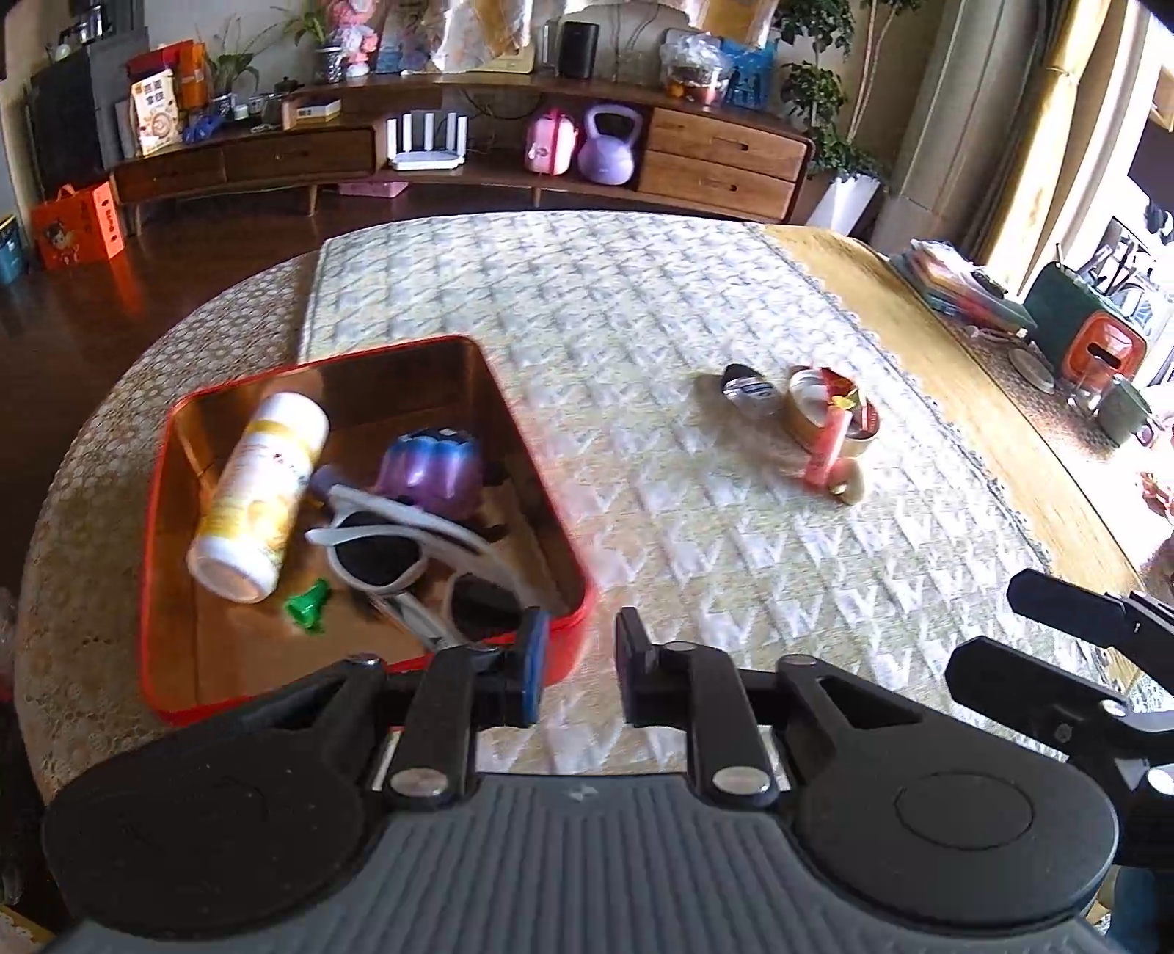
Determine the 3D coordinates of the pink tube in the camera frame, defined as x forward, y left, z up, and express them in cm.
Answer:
[32.2, -15.5, 2.6]
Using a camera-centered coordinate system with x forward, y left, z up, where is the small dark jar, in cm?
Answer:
[36.8, -11.8, 7.2]
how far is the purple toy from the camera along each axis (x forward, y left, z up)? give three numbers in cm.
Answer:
[23.7, 6.5, 0.8]
